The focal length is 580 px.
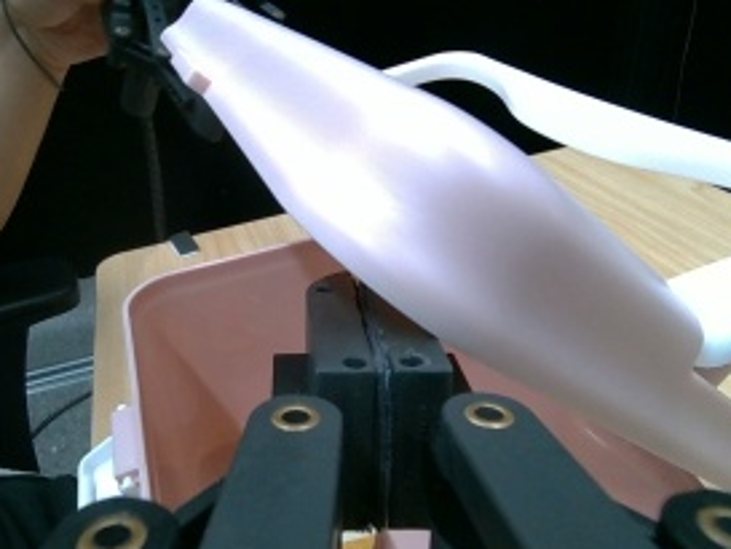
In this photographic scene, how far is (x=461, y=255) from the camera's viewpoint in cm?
8.7

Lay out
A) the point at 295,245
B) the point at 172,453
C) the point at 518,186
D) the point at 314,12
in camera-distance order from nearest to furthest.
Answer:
the point at 518,186
the point at 172,453
the point at 295,245
the point at 314,12

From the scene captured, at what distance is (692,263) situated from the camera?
1.628 feet

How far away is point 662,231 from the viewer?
53.8cm

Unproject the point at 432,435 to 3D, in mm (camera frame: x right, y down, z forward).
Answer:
(9, 21, 79)

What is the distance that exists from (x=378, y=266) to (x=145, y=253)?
523mm

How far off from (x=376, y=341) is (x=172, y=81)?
0.249 m

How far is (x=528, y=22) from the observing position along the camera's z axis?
106.1cm

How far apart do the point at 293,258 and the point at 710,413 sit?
0.735 ft

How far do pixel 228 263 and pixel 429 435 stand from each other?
231 mm

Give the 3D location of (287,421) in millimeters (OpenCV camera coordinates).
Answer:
(-10, 18, 71)

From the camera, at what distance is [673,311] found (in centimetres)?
10.0

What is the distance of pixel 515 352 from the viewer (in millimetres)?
92

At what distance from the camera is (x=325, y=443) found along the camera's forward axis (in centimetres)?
6.6

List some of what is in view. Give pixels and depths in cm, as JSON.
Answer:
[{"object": "tilted lid", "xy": [437, 186], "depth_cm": 8.6}]

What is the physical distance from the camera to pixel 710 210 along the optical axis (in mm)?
566

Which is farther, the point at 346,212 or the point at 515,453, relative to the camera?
the point at 346,212

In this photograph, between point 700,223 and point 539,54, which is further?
point 539,54
